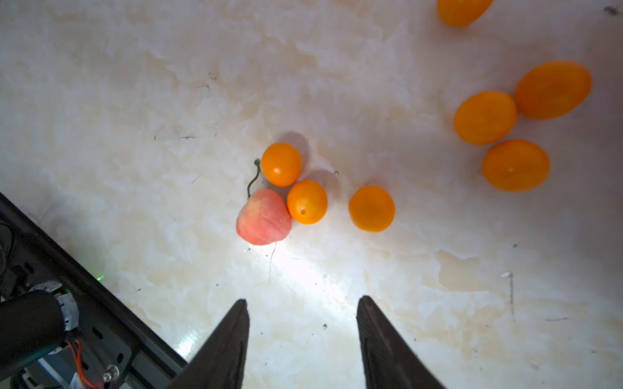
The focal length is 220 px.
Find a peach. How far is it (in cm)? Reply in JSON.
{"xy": [264, 219], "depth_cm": 15.6}
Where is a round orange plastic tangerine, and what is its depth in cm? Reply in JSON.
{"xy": [516, 164], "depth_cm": 13.5}
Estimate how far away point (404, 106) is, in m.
0.172
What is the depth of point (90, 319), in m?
0.229
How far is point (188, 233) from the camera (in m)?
0.215
